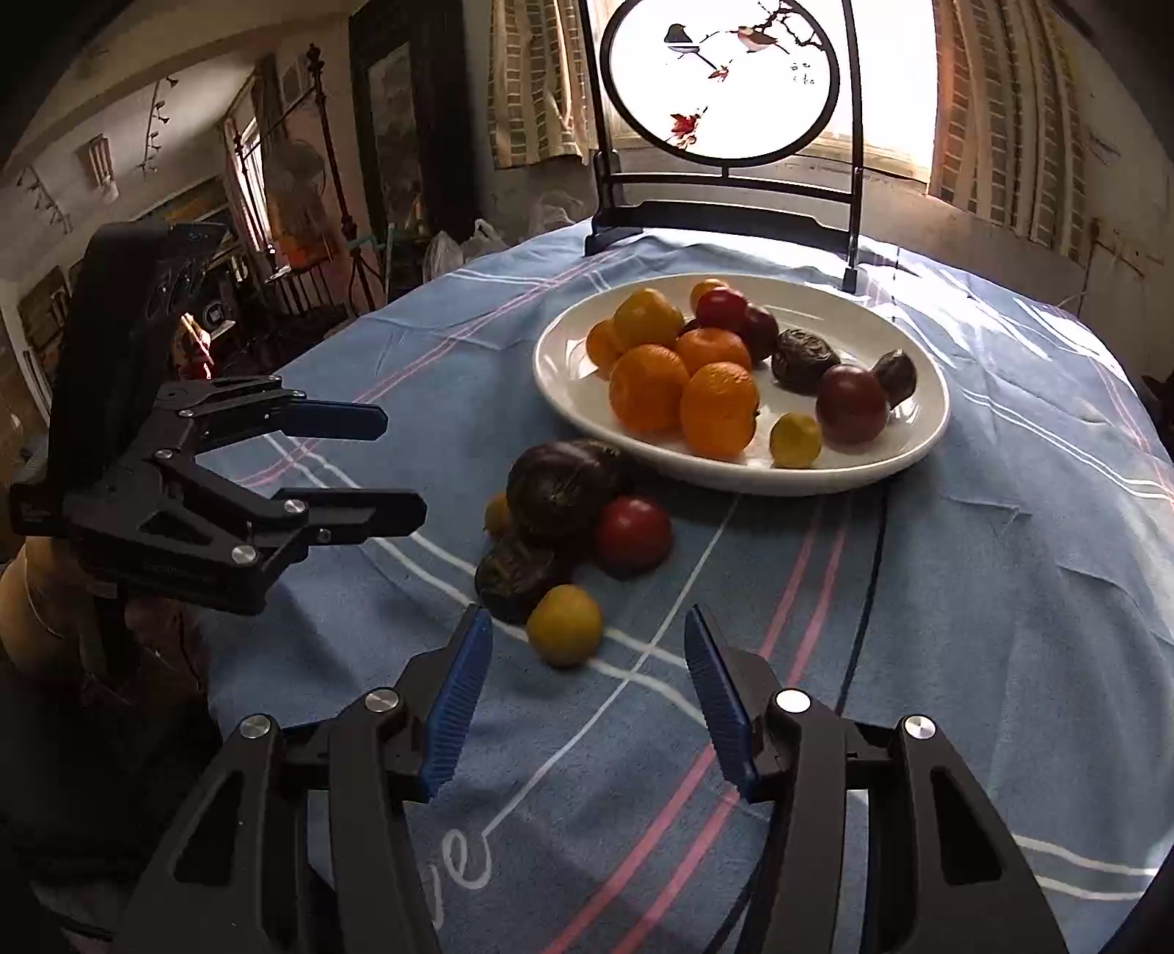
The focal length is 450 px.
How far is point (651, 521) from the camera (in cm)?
16.7
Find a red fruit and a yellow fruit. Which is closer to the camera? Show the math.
Red fruit: pixel (633, 534), depth ≈ 16.5 cm
Yellow fruit: pixel (563, 624), depth ≈ 14.4 cm
Compare the depths: 14.4 < 16.5
Closer: yellow fruit
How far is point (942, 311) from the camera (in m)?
0.364
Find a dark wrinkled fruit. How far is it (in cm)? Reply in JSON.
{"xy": [514, 577], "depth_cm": 16.5}
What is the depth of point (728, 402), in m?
0.188
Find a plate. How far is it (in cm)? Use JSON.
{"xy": [910, 456], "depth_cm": 15.9}
